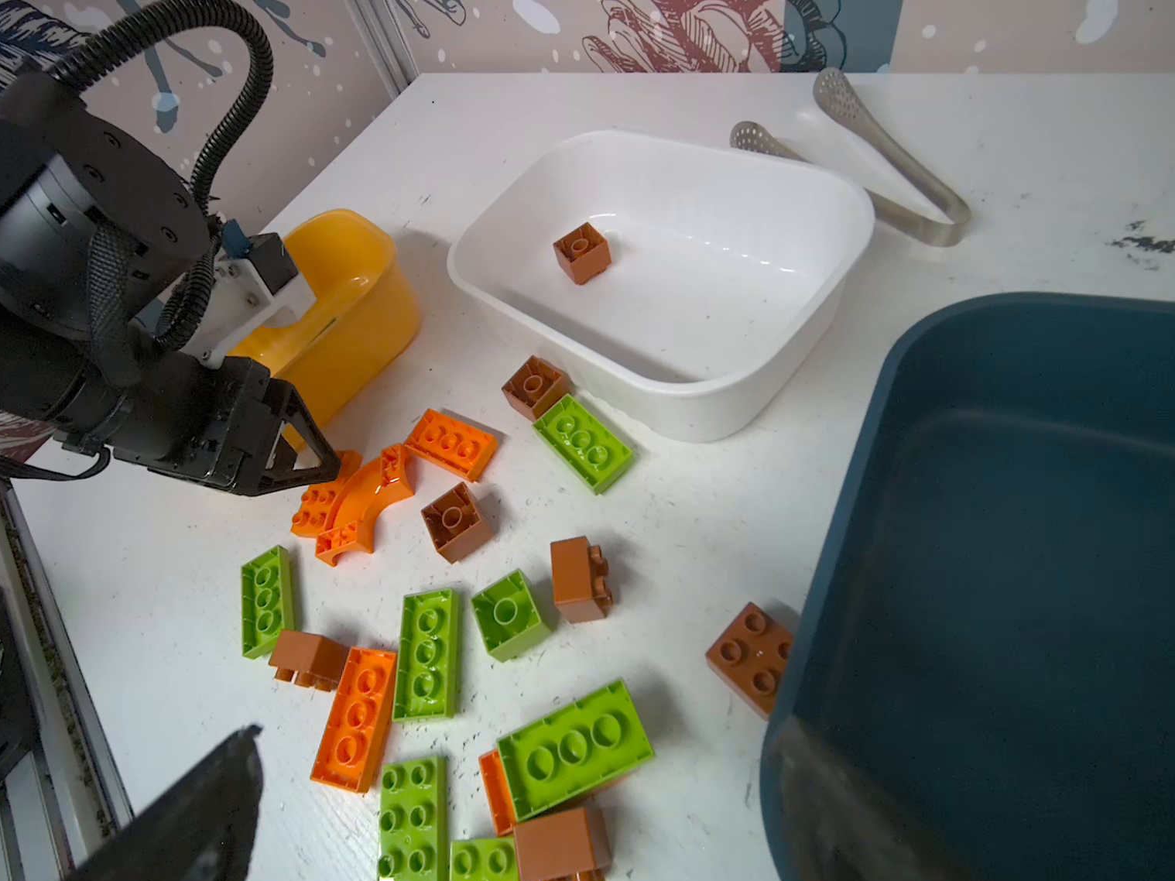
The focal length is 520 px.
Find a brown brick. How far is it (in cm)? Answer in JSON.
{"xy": [750, 655], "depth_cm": 22.4}
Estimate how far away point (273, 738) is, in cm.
30.7
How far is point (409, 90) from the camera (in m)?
0.736
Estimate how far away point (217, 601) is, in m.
0.377
